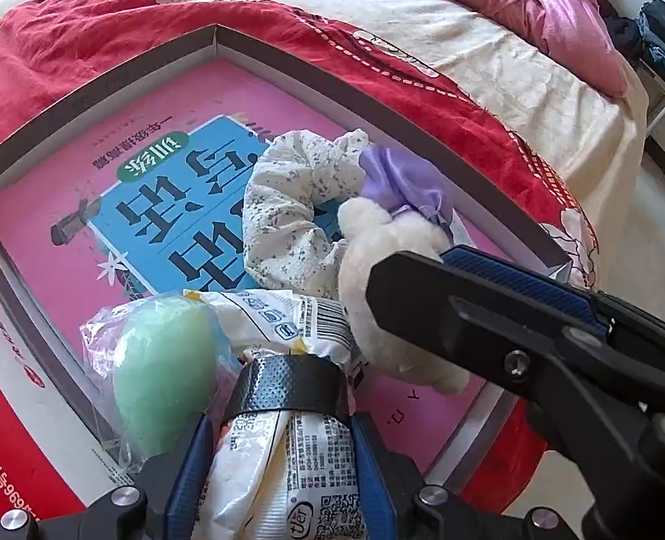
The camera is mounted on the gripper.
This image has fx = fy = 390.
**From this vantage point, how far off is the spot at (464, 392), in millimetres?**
179 millimetres.

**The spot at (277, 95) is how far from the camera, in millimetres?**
256 millimetres.

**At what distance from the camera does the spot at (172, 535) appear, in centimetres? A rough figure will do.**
6 centimetres.

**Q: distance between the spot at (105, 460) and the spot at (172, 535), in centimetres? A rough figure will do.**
5 centimetres.

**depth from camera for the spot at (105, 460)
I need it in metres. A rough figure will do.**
0.10 metres.

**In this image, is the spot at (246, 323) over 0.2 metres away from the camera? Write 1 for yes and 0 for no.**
0

